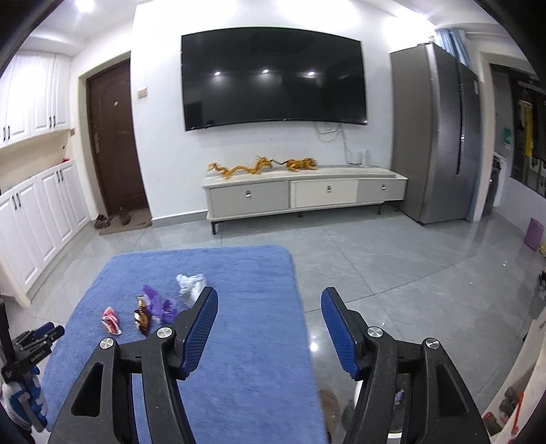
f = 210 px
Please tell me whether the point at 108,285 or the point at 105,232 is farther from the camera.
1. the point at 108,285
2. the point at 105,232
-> 2
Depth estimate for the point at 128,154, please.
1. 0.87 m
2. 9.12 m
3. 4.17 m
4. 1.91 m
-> 4
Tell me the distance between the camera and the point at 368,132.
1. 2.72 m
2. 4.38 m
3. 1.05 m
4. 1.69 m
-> 4
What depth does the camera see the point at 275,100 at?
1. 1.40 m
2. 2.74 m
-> 1
